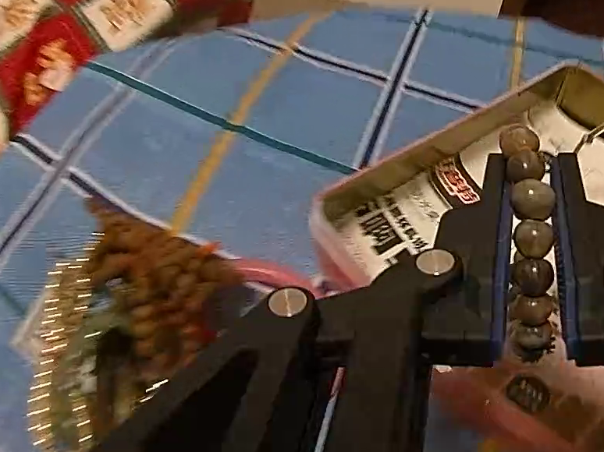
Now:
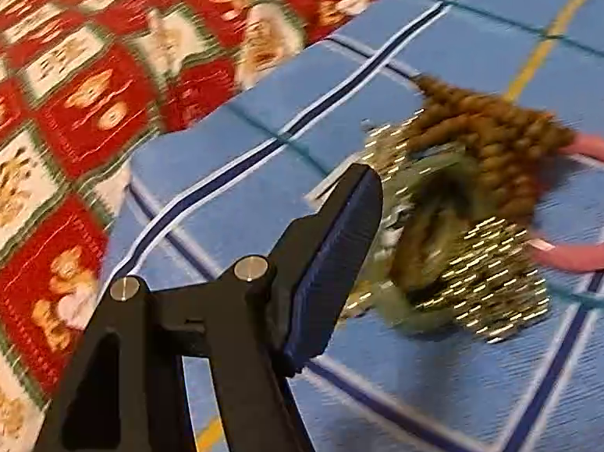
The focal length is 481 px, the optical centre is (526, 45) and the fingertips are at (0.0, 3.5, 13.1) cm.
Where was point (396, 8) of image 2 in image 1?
[84, 94]
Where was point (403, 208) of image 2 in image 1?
[82, 372]
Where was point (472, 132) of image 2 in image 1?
[131, 281]
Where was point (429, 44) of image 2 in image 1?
[111, 144]
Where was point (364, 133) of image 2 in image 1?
[53, 264]
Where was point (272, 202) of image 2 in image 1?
out of view
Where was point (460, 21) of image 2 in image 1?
[143, 110]
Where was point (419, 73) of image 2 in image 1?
[95, 188]
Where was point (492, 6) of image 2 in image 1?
[175, 88]
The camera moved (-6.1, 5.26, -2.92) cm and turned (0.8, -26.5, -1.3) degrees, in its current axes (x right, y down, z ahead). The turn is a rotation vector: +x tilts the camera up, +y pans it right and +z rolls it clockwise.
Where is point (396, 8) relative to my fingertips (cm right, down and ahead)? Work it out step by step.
In image 1: (84, 94)
Lens distortion: too large to triangulate
Depth by eye ≈ 31.8 cm
Right of the camera ≈ -8.8 cm
Down from the camera ≈ -2.5 cm
From the fingertips = (right, down, depth) − fingertips = (-8.8, -2.5, 31.8) − (0.0, 3.5, 13.1) = (-8.8, -6.0, 18.7) cm
If I closed now, would that point be between the fingertips? no
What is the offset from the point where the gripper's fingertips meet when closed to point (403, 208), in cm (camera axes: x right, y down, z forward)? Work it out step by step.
In image 1: (82, 372)
Lens distortion: too large to triangulate
Depth by eye ≈ 16.9 cm
Right of the camera ≈ -4.6 cm
Down from the camera ≈ 6.1 cm
From the fingertips = (right, down, depth) − fingertips = (-4.6, 6.1, 16.9) − (0.0, 3.5, 13.1) = (-4.6, 2.6, 3.8) cm
If I closed now, would that point be between the fingertips? no
